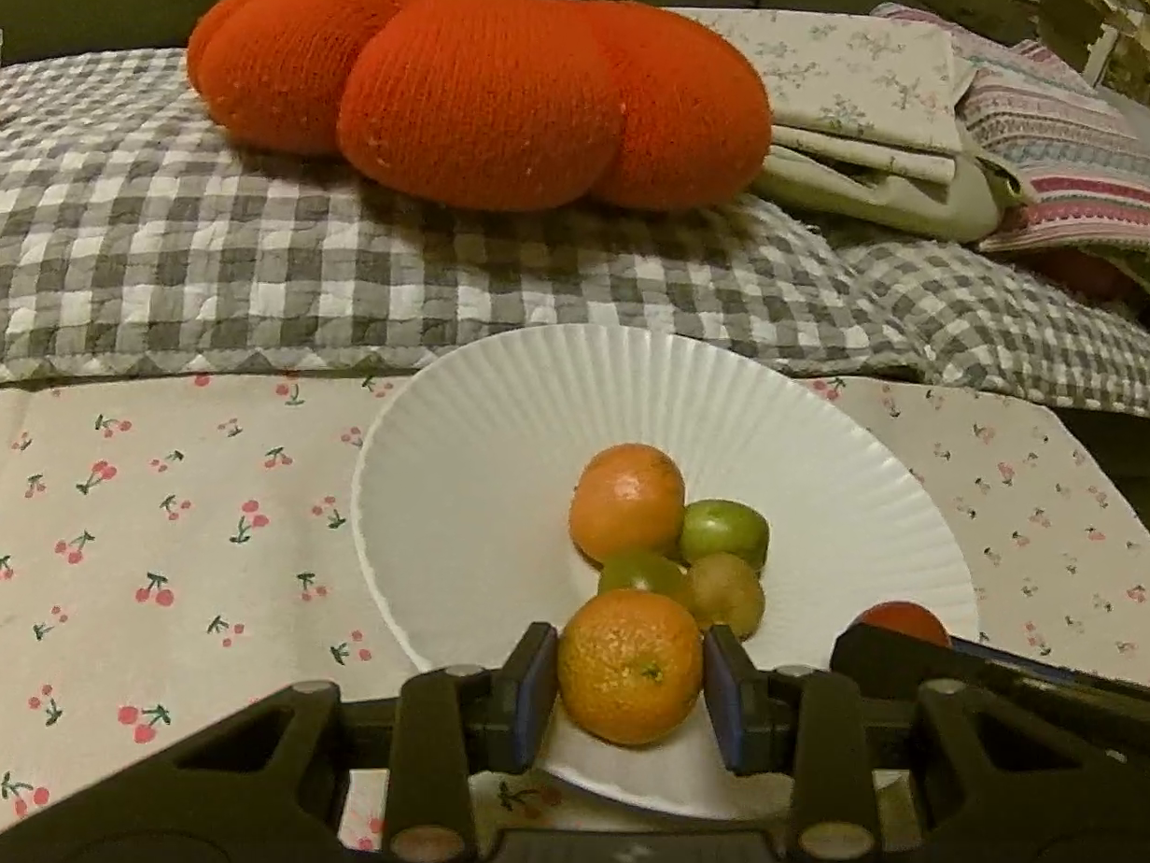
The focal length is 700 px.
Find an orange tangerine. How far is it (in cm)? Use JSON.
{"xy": [628, 668], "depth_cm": 14.5}
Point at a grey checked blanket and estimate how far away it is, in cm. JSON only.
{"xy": [175, 249], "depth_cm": 24.2}
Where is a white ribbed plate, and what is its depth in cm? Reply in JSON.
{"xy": [490, 445], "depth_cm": 23.8}
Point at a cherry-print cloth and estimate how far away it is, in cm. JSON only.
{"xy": [128, 521], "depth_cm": 19.5}
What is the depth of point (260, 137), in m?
0.27
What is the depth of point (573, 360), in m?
0.28
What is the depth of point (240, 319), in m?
0.25
